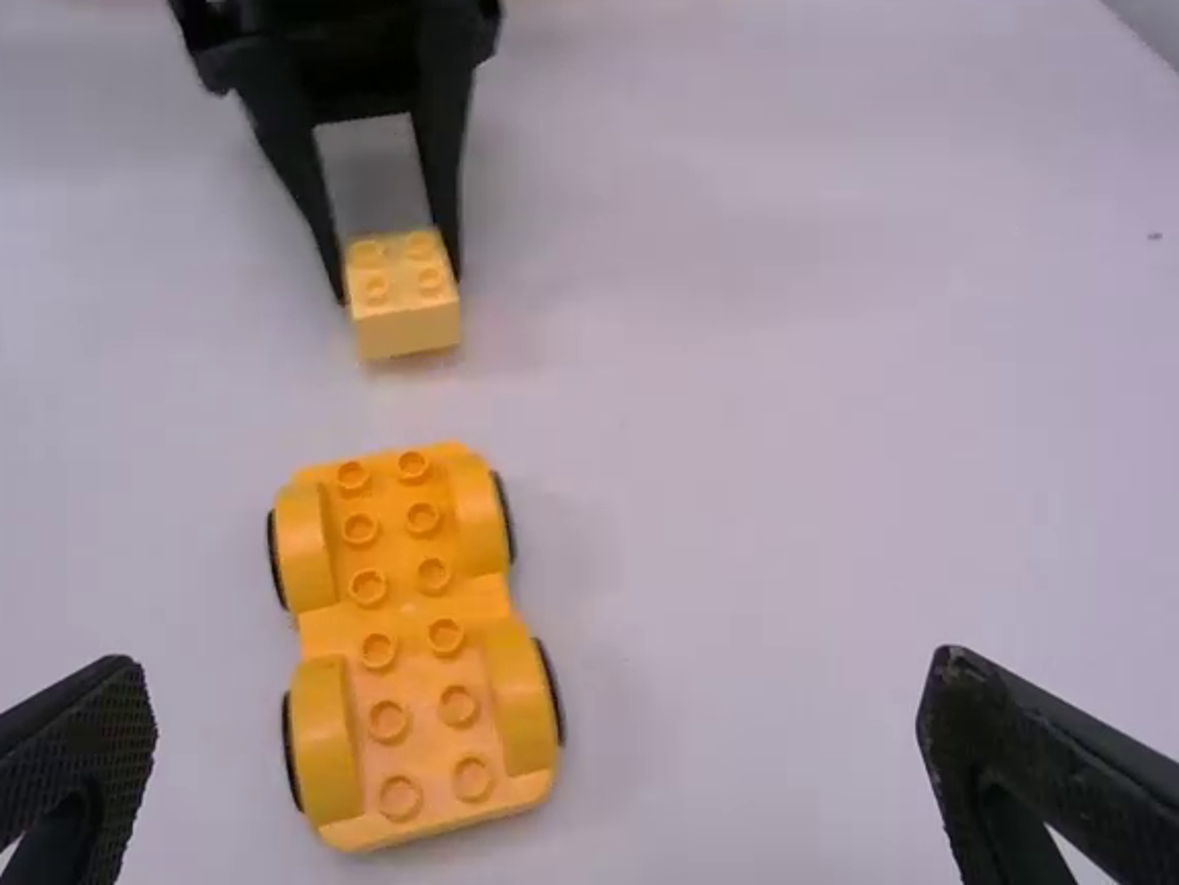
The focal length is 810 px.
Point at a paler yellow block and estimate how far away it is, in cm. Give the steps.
Position in the image: (399, 283)
Endpoints: (392, 235), (412, 352)
Span in pixels = sqrt((412 - 392)^2 + (352 - 235)^2) = 119 px
Actual span ≈ 3.9 cm
Distance = focal length * actual span / span in pixels = 810 * 3.9 / 119 = 26.5 cm
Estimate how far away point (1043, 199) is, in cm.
33.7
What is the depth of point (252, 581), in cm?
21.7
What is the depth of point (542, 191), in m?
0.318
